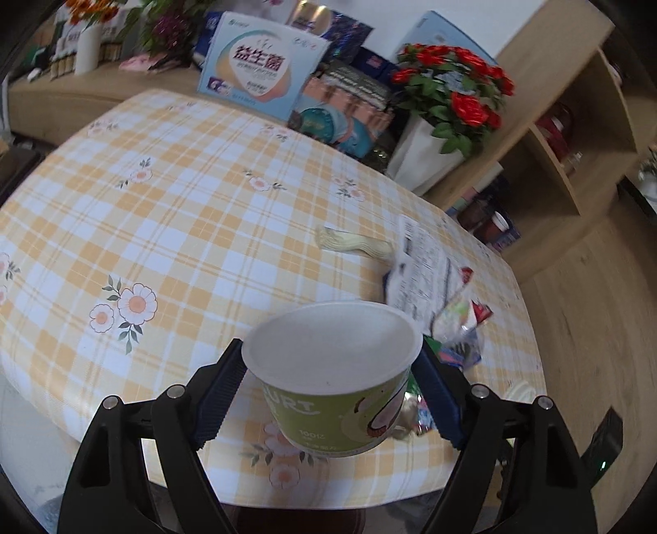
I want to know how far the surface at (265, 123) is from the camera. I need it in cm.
about 44.1 cm
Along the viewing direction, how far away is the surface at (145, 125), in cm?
about 28.6 cm
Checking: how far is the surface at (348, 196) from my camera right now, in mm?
about 414 mm
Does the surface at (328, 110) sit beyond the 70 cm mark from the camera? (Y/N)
N
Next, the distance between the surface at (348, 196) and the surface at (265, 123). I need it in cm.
about 24.1 cm
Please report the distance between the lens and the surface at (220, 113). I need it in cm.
about 39.2 cm
